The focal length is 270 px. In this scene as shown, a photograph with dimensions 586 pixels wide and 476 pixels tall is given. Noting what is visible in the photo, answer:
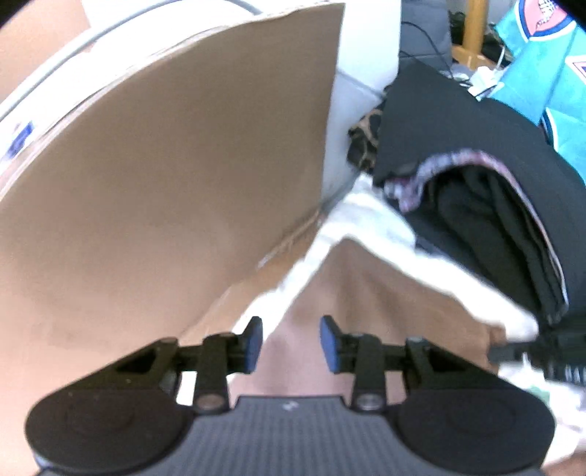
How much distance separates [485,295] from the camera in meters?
0.171

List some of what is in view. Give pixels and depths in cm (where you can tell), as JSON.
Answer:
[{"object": "tall cardboard panel", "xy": [165, 183]}, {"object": "teal jersey", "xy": [542, 55]}, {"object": "leopard-print fabric", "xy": [366, 136]}, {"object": "white sheet", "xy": [366, 216], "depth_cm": 25.1}, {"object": "brown garment", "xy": [366, 300]}]

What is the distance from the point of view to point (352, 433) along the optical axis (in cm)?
4.7

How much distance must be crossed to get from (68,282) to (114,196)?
67 millimetres

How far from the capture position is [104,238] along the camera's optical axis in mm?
135

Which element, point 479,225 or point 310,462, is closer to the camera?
point 310,462

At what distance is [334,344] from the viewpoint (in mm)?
99

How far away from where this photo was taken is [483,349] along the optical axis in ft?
0.490

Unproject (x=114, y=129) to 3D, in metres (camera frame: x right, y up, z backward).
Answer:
(-0.089, 0.062, -0.102)

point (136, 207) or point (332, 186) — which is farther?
point (332, 186)

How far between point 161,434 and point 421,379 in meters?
0.068

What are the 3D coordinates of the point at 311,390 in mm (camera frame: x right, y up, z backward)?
(13, -90, -163)

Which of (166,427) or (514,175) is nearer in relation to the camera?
(166,427)

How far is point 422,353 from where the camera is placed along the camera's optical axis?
80 millimetres

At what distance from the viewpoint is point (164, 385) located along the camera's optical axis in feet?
0.213

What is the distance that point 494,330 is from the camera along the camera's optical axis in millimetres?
155

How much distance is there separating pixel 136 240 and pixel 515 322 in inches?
11.18
